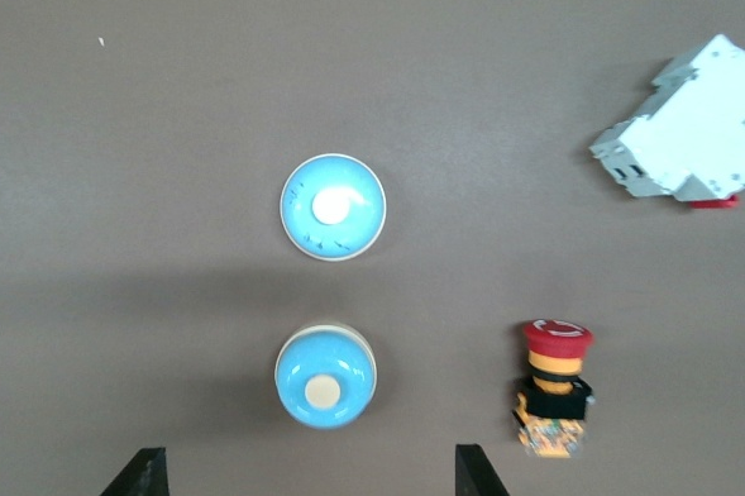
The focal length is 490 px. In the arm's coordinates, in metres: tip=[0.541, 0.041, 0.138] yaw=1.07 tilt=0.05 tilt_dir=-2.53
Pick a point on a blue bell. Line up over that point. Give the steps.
Blue bell: pixel (324, 377)
Where the gripper would land: (331, 361)
Gap right in the picture ~ -0.003 m
Gap up in the picture ~ -0.009 m
Picture right, in the arm's axes = (cos(yaw), sin(yaw)) = (cos(1.07), sin(1.07)) = (0.480, 0.877)
Picture up, in the arm's axes = (-sin(yaw), cos(yaw)) = (-0.877, 0.480)
Move = gap right * picture right + gap up * picture up = -0.003 * (0.480, 0.877) + (-0.009) * (-0.877, 0.480) = (0.006, -0.007) m
Goal = tip + move = (0.541, 0.041) + (0.006, -0.007) = (0.547, 0.034) m
Length of the move = sqrt(0.006**2 + (-0.007)**2) = 0.009 m
Lined up before moving (within 0.02 m)? 0.009 < 0.02, so yes
